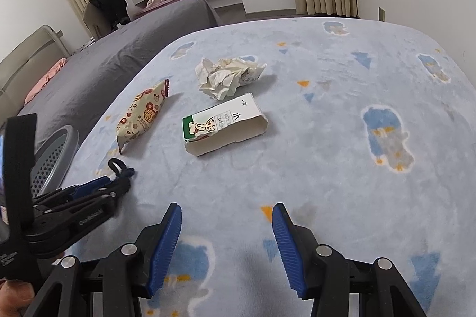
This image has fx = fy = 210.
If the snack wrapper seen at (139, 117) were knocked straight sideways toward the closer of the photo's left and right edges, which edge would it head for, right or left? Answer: Left
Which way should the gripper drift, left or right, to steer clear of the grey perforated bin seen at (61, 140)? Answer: Right
